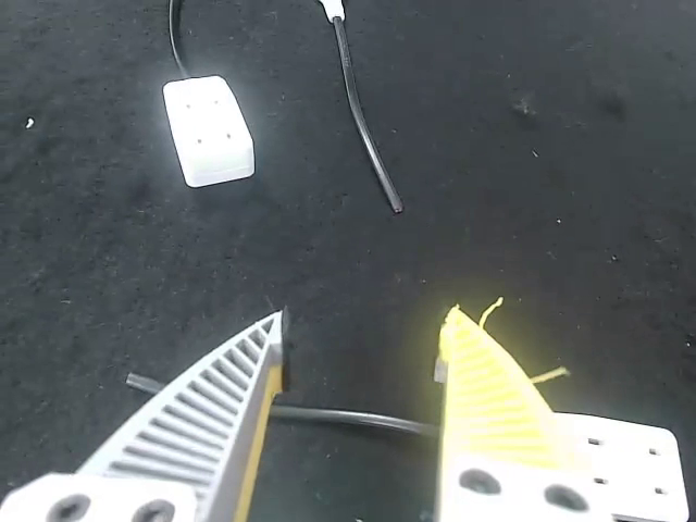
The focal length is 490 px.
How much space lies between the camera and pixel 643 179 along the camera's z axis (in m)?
0.26

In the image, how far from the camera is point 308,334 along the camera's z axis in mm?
189

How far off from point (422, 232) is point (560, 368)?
78 mm

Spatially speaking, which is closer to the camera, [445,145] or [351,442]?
[351,442]

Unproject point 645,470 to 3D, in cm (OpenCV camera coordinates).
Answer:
(10.1, 7.0, 16.1)

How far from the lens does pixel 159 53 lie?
25.5 centimetres

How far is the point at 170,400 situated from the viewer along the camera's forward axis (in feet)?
0.28

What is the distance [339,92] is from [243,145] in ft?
0.26

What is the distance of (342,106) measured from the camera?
0.26 m

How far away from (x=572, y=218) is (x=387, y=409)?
133 mm

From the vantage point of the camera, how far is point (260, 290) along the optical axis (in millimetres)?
196

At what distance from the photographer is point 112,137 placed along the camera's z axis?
22.4cm

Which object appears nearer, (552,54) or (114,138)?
(114,138)

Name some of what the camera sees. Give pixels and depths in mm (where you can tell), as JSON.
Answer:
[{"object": "white outlet socket", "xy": [620, 469], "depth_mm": 160}, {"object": "black cable", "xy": [348, 418]}]

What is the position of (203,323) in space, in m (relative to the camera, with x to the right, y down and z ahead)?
(-0.049, 0.026, 0.185)

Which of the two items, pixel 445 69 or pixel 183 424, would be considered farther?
pixel 445 69

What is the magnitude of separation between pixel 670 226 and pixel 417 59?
0.16m

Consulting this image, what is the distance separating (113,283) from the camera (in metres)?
0.19
